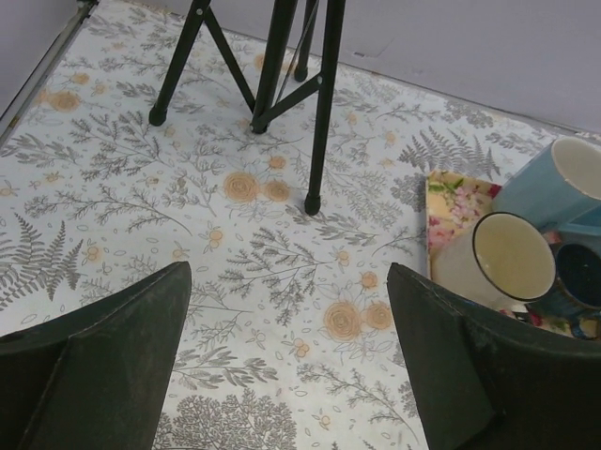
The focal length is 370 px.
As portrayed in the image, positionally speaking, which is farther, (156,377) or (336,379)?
(336,379)

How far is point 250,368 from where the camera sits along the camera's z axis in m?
0.34

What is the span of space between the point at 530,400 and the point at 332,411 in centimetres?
30.7

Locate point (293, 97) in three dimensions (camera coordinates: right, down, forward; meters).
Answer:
(0.000, -0.120, 0.336)

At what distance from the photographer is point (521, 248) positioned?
1.221 feet

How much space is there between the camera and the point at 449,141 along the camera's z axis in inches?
20.39

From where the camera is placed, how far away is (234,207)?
402mm

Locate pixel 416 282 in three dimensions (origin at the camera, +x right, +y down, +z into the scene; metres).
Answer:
(0.040, 0.018, 0.118)

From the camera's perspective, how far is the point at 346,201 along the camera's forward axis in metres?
0.44

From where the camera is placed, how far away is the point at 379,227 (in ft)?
1.42

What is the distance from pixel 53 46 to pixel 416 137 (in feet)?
1.63

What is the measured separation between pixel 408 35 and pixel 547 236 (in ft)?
1.06

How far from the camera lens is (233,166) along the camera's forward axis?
424 mm

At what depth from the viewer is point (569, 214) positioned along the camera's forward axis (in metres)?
0.39

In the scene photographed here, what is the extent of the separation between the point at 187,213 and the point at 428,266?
26.8cm

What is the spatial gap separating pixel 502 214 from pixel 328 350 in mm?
217

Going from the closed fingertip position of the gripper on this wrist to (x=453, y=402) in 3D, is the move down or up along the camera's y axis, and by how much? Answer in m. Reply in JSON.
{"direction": "down", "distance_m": 0.025}

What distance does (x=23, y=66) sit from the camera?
0.45 m

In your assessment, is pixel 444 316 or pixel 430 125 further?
pixel 430 125

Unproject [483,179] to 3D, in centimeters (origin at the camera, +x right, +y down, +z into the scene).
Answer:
(26.0, -6.7, 50.1)

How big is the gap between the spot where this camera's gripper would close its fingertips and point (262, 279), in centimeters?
23.0

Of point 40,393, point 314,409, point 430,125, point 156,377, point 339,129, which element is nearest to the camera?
point 40,393

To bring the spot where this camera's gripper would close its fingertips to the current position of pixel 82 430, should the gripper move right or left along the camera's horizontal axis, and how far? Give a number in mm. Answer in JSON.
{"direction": "left", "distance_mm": 42}

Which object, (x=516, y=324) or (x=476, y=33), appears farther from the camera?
(x=476, y=33)

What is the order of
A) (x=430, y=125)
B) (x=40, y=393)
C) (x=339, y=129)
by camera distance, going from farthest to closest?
1. (x=430, y=125)
2. (x=339, y=129)
3. (x=40, y=393)

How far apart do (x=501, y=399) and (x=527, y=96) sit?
2.122ft

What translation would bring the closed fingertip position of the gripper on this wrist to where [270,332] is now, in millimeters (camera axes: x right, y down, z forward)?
(-20, 82, 205)
